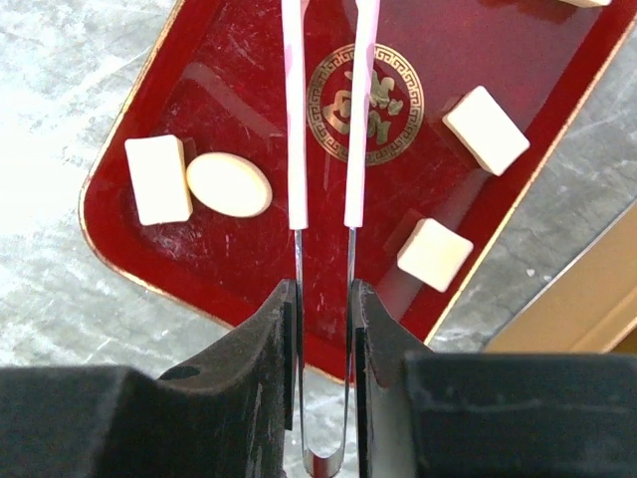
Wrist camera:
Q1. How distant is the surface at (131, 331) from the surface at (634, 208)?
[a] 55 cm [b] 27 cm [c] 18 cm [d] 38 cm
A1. b

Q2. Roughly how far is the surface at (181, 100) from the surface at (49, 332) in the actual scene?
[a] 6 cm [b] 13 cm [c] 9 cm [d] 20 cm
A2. b

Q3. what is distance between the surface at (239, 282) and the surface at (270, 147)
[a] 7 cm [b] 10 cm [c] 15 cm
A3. a

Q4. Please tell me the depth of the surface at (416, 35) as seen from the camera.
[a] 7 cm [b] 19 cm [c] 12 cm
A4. b

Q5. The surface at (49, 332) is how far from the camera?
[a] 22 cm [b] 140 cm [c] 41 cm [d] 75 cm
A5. a

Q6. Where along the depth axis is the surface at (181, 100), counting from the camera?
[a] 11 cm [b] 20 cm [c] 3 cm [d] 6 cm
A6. b

